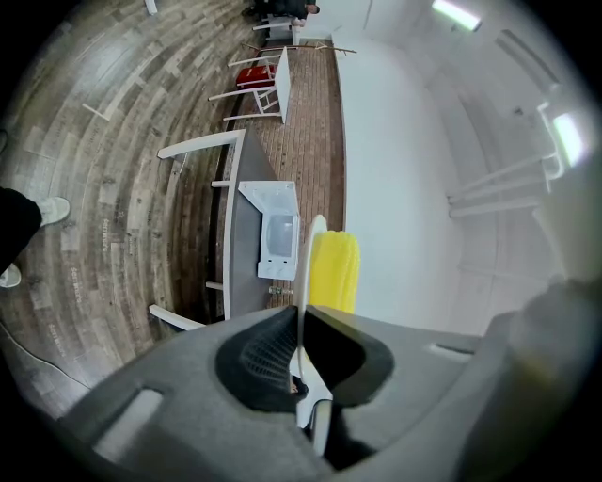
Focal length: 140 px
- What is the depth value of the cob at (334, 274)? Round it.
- It's about 14cm away.
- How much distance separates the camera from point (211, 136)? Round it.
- 61cm or so.
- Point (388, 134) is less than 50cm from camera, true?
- Nope.
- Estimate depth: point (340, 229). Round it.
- Maybe 139cm.
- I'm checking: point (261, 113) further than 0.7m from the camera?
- Yep.
